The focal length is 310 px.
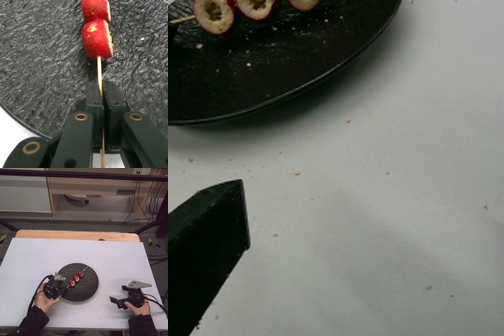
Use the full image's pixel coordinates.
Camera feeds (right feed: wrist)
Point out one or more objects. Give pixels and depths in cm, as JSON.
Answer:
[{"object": "plate", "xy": [279, 77], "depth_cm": 18.2}]

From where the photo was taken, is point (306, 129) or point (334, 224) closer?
point (334, 224)

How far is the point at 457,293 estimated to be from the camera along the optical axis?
100 millimetres

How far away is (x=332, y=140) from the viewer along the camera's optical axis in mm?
159

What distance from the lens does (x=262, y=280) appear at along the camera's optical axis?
12.4 cm

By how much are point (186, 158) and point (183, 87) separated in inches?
2.09

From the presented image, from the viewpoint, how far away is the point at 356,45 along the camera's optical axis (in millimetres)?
165

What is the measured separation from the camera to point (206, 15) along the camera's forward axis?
0.220 m

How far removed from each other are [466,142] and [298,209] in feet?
0.269

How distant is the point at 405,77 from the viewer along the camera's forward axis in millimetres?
172

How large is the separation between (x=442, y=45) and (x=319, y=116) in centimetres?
8.7

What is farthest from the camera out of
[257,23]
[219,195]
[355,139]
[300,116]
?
[257,23]

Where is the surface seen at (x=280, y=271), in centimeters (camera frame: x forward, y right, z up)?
(12.4, -2.2, -4.1)

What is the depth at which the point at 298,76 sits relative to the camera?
17.0 centimetres

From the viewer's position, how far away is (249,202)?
0.150 meters

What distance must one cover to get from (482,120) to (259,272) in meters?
0.120

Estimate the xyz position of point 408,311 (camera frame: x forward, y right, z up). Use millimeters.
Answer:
(101, 25, -49)

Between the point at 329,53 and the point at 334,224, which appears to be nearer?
the point at 334,224
